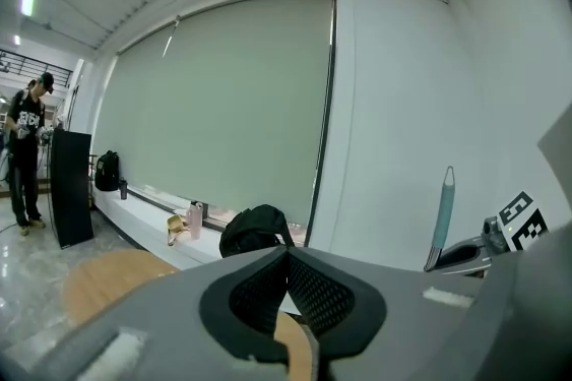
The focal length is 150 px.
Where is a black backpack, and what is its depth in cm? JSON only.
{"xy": [253, 230], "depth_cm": 73.0}
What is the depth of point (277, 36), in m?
0.93
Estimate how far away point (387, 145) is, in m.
0.64
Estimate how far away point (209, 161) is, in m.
1.07
